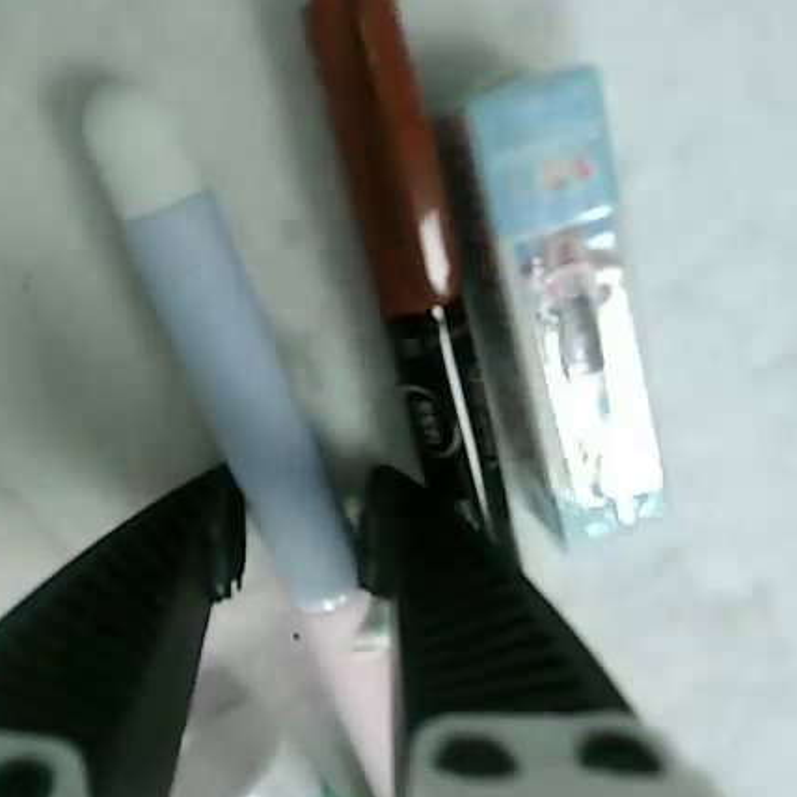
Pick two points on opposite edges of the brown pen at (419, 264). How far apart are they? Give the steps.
Real size ≈ 1.2 cm
Endpoints: (374, 277), (457, 255)
Size in pixels = √((457 − 374)² + (277 − 255)²) = 86 px
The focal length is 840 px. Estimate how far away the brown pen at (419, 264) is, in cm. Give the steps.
Depth = focal length × real size / size in pixels = 840 × 1.2 / 86 = 11.7 cm
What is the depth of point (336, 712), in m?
0.15
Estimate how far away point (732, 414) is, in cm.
13.7
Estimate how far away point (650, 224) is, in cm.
12.7
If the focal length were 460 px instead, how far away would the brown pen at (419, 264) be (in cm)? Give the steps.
Depth = focal length × real size / size in pixels = 460 × 1.2 / 86 = 6.4 cm
